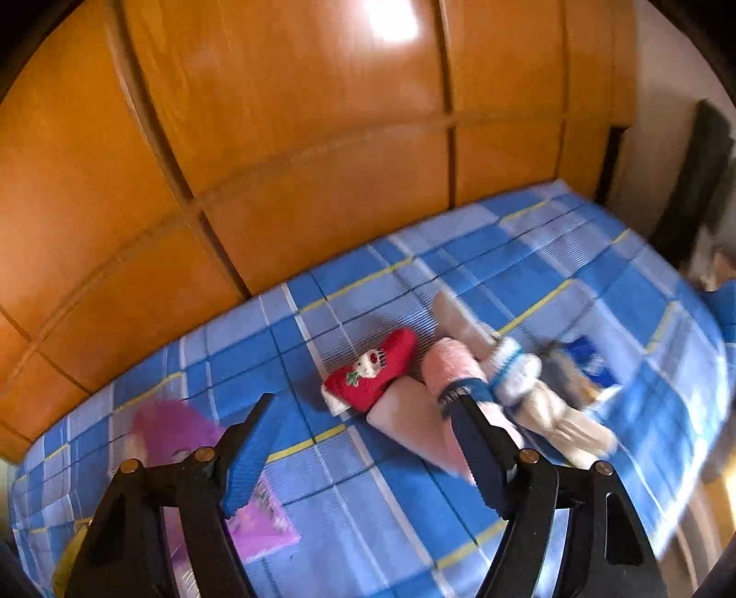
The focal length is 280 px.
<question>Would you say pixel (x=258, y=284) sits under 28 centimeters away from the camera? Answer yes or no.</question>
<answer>no</answer>
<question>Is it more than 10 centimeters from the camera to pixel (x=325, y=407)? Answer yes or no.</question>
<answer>yes</answer>
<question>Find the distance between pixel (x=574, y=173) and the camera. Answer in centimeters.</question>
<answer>56.6 centimeters</answer>
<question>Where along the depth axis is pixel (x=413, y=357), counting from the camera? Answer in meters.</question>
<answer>0.268 meters</answer>
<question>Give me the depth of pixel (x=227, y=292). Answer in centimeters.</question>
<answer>37.8 centimeters</answer>
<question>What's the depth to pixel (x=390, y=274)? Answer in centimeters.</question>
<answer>36.5 centimeters</answer>
